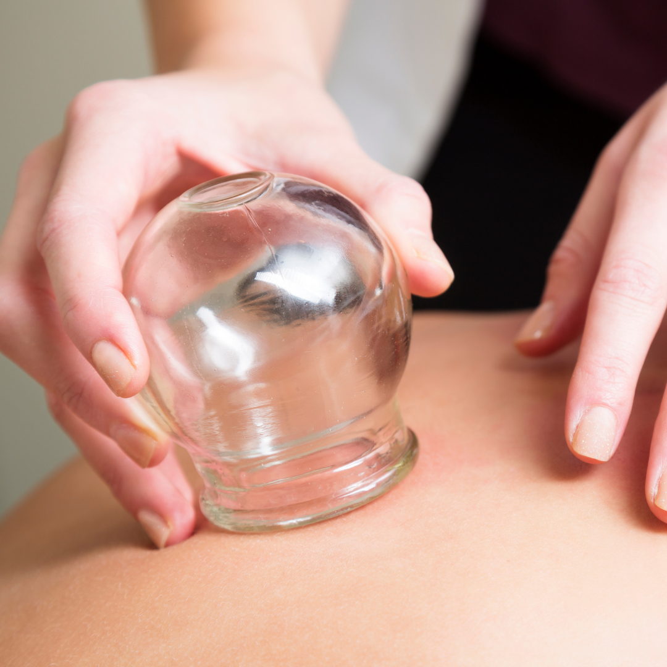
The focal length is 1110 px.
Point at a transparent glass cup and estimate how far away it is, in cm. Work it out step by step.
Position in the image: (275, 348)
Edge pixels: (230, 176), (318, 518)
Size in pixels = sqrt((318 - 230)^2 + (518 - 176)^2) = 353 px
Actual size: about 7.8 cm
Depth = focal length * actual size / size in pixels = 1110 * 7.8 / 353 = 24.5 cm
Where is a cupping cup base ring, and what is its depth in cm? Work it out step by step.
Position in the image: (316, 505)
Edge pixels: (212, 523), (412, 467)
Size in pixels = sqrt((412 - 212)^2 + (523 - 467)^2) = 208 px
Actual size: about 4.9 cm
Depth = focal length * actual size / size in pixels = 1110 * 4.9 / 208 = 26.1 cm
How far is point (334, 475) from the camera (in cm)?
25.9
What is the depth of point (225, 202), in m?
0.250
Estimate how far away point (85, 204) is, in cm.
27.3
